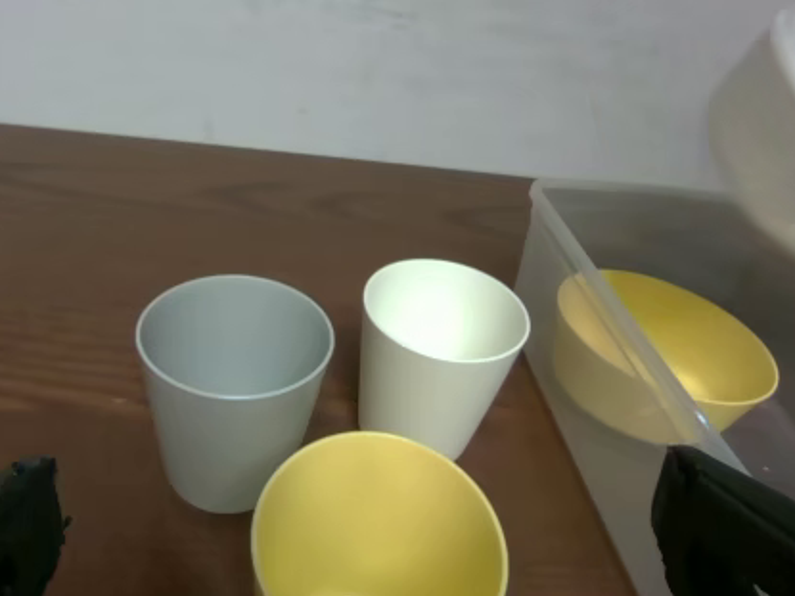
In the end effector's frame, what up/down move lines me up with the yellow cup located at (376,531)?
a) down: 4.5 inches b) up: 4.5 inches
a

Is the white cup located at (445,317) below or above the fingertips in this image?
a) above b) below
a

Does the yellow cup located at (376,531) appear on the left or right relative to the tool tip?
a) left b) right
b

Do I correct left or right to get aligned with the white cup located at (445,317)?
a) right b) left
a

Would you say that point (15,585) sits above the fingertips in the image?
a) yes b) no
b

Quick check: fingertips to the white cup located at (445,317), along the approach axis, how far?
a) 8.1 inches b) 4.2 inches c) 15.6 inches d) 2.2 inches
a

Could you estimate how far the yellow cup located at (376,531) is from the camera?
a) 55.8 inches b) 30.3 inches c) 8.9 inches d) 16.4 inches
c

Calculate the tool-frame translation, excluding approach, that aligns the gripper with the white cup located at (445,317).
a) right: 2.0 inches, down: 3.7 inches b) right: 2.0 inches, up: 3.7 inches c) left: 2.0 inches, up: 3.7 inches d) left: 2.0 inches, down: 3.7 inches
a

